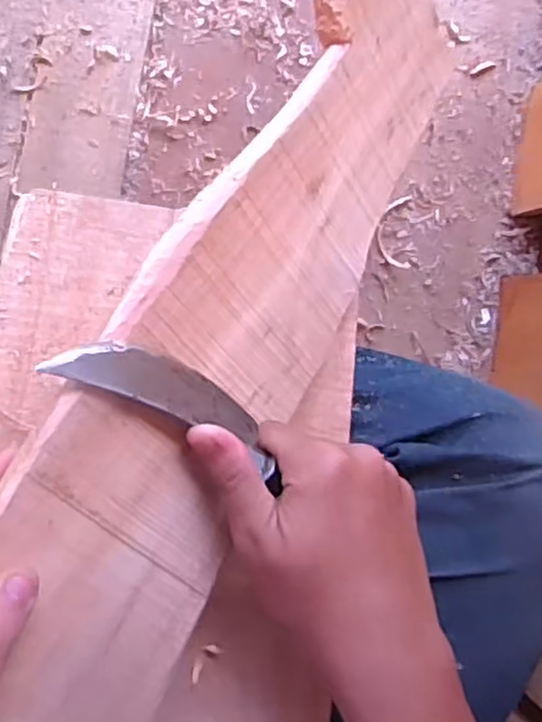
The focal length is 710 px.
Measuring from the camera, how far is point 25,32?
1.777 ft

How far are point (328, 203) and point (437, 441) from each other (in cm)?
14.9

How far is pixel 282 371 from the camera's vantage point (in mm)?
363

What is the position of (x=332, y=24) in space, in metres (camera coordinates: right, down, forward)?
(0.033, -0.180, 0.372)

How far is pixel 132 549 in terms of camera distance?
299 millimetres

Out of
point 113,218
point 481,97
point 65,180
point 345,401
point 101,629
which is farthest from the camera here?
point 481,97

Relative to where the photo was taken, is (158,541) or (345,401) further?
(345,401)

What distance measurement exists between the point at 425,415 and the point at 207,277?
0.174 m

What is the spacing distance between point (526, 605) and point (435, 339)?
263mm

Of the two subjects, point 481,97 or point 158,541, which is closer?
point 158,541

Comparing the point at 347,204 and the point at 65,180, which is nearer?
the point at 347,204

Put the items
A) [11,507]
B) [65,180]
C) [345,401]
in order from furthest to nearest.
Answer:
[65,180]
[345,401]
[11,507]

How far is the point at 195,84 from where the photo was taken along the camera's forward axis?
0.574 metres

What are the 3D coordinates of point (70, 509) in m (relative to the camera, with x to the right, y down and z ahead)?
(-0.077, 0.056, 0.273)

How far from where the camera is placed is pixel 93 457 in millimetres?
279

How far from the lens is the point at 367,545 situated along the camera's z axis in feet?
1.019

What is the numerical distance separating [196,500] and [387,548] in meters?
0.085

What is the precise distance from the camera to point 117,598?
0.295m

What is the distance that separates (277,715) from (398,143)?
329mm

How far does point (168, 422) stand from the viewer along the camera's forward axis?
30.7cm

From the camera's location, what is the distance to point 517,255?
24.95 inches

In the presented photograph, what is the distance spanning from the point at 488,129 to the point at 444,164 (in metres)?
0.052

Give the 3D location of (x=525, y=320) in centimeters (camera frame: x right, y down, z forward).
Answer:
(20.3, -3.3, 59.0)
